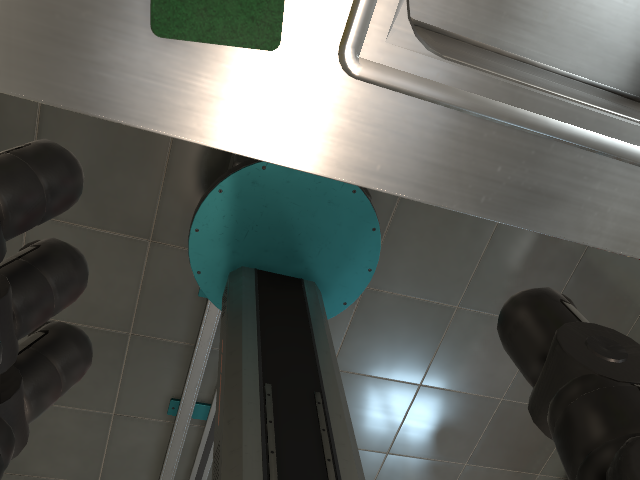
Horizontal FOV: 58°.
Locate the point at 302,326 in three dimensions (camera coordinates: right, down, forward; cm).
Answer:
(-3.5, 17.3, 114.2)

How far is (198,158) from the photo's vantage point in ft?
4.668

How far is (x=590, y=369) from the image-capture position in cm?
10.8

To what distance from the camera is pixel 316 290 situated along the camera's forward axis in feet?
4.250

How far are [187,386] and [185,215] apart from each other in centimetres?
53.2

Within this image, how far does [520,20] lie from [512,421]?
64.57 inches

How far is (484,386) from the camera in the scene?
6.155ft

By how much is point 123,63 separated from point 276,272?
0.883 meters

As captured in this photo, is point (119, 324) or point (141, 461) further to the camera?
point (141, 461)

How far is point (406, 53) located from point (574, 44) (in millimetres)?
300

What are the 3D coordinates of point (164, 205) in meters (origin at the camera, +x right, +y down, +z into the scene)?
(-0.399, -0.088, 1.466)

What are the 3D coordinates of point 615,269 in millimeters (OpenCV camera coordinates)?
(894, 89, 1730)

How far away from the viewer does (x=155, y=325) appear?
1620mm

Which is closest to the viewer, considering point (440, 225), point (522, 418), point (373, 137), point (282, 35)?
point (282, 35)

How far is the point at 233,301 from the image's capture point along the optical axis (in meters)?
1.173

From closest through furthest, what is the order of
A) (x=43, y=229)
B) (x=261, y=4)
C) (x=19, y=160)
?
(x=19, y=160)
(x=261, y=4)
(x=43, y=229)

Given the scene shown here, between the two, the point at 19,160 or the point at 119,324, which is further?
the point at 119,324

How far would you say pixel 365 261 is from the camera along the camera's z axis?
132.2 centimetres

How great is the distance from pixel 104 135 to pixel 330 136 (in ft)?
3.381

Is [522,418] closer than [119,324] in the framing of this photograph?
No

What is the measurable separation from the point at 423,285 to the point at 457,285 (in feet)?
0.341

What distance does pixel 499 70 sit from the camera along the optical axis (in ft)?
1.679

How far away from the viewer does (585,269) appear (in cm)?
171.7
